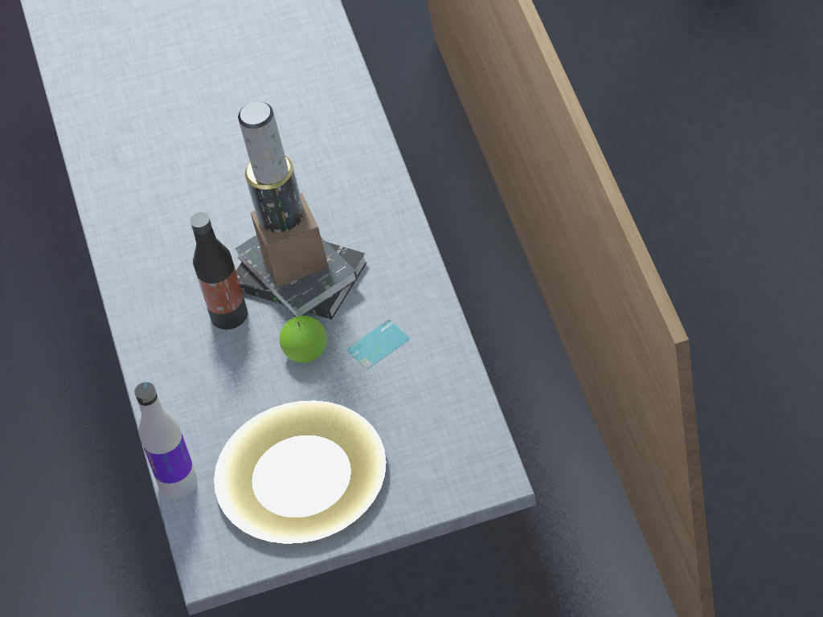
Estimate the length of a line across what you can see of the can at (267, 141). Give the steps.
Actual size ~ 5.2 cm
Opposite edges: (246, 147), (280, 138)
Size in pixels = sqrt((280 - 246)**2 + (147 - 138)**2) = 35 px
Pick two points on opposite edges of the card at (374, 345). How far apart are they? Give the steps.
Actual size ~ 8.4 cm
Opposite edges: (356, 359), (399, 328)
Size in pixels = sqrt((399 - 356)**2 + (359 - 328)**2) = 53 px
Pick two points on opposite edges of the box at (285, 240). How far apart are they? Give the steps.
Actual size ~ 9.4 cm
Opposite edges: (261, 250), (319, 228)
Size in pixels = sqrt((319 - 261)**2 + (250 - 228)**2) = 62 px
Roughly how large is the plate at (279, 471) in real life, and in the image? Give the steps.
Actual size ~ 25.6 cm
Opposite edges: (215, 471), (384, 471)
Size in pixels = 384 - 215 = 169 px
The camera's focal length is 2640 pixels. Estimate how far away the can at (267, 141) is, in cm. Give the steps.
Distance from the camera = focal length * actual size / size in pixels = 2640 * 5.2 / 35 = 392.2 cm
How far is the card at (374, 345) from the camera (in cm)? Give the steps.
Distance from the camera = focal length * actual size / size in pixels = 2640 * 8.4 / 53 = 418.4 cm
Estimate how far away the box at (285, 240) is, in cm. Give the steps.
Distance from the camera = focal length * actual size / size in pixels = 2640 * 9.4 / 62 = 400.3 cm
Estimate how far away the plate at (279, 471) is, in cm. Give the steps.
Distance from the camera = focal length * actual size / size in pixels = 2640 * 25.6 / 169 = 399.9 cm
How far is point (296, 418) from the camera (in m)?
3.993
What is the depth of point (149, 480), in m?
4.853
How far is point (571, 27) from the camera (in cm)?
543.0
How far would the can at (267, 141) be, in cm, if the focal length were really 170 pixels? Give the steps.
Distance from the camera = focal length * actual size / size in pixels = 170 * 5.2 / 35 = 25.3 cm
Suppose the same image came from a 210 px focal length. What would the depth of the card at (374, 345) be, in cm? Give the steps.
Distance from the camera = focal length * actual size / size in pixels = 210 * 8.4 / 53 = 33.3 cm
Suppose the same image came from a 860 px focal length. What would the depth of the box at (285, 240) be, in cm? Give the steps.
Distance from the camera = focal length * actual size / size in pixels = 860 * 9.4 / 62 = 130.4 cm
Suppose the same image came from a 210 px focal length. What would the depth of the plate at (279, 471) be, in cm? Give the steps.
Distance from the camera = focal length * actual size / size in pixels = 210 * 25.6 / 169 = 31.8 cm
